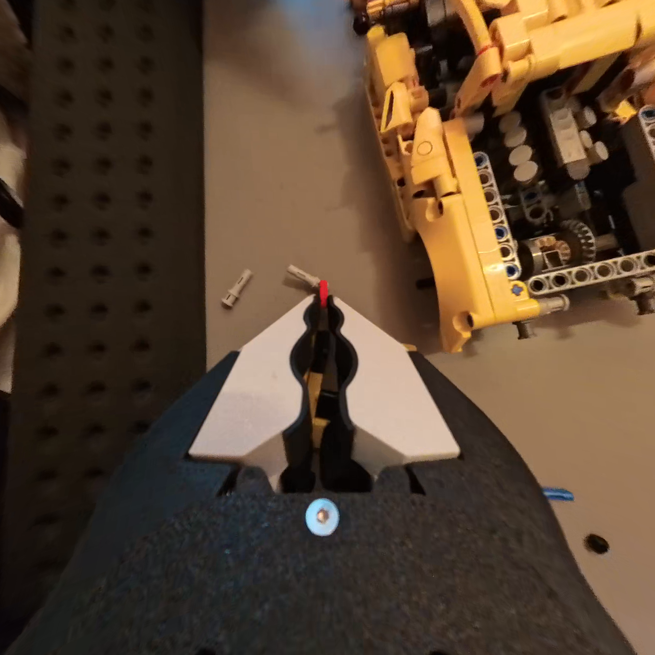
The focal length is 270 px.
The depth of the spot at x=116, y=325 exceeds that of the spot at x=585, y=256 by 30 millimeters.
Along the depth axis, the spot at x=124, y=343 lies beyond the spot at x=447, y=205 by 39 millimeters.
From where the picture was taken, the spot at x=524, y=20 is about 92 millimeters away.
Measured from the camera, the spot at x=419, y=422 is 71 millimeters away.
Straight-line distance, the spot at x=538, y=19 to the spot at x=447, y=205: 61 millimeters.
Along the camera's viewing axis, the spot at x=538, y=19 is 92 millimeters out.
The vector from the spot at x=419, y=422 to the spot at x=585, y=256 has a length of 116 millimeters.
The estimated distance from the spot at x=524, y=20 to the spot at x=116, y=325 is 216 millimeters.
